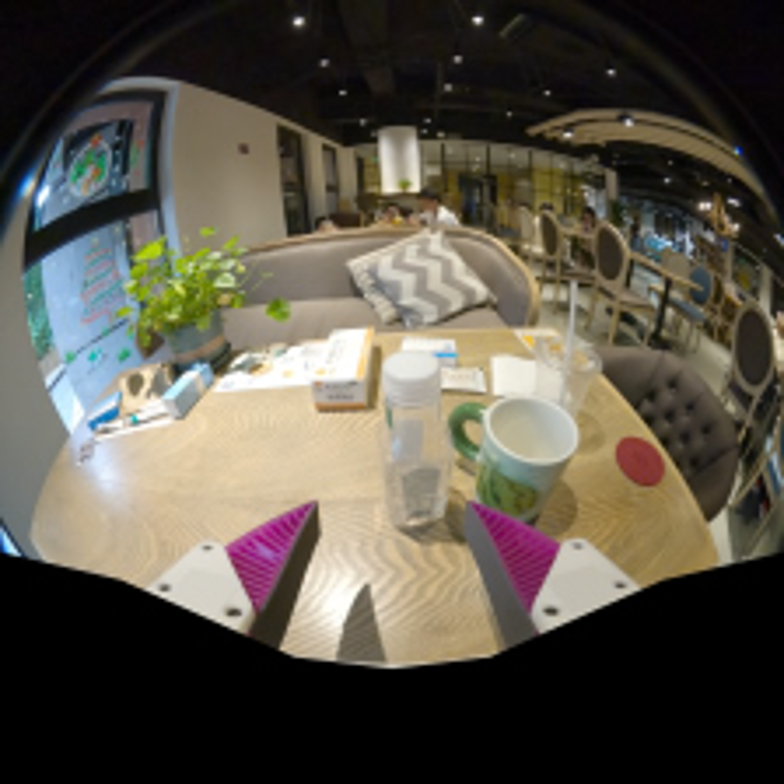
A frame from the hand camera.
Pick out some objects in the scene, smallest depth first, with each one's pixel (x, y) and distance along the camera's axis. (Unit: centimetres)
- clear plastic bottle: [414, 439], 21.2 cm
- white green mug: [530, 442], 28.0 cm
- clear drinking glass: [565, 383], 29.6 cm
- red round coaster: [638, 460], 29.6 cm
- white orange box: [341, 379], 39.7 cm
- green potted plant: [180, 299], 42.2 cm
- light blue box: [183, 393], 42.5 cm
- gray chevron pillow: [428, 285], 115.3 cm
- gray sofa: [313, 271], 137.1 cm

